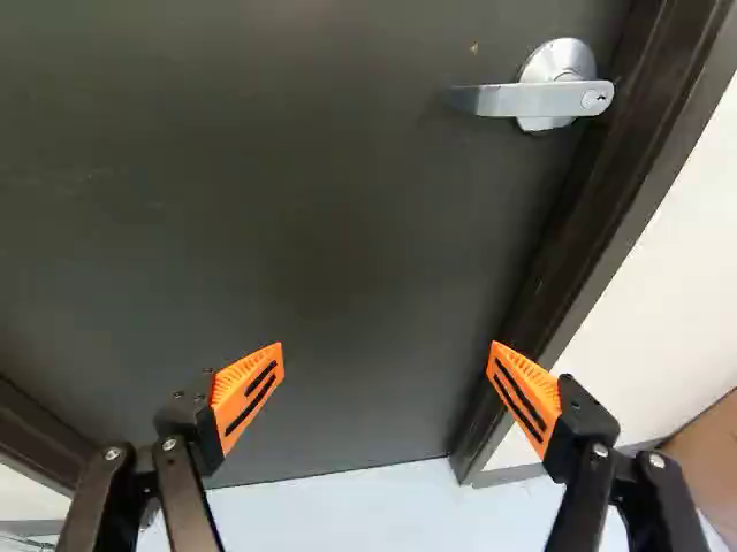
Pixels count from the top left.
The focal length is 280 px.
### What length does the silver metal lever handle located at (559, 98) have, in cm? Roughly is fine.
14 cm, roughly.

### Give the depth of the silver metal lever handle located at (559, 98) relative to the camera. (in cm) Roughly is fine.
Roughly 23 cm.

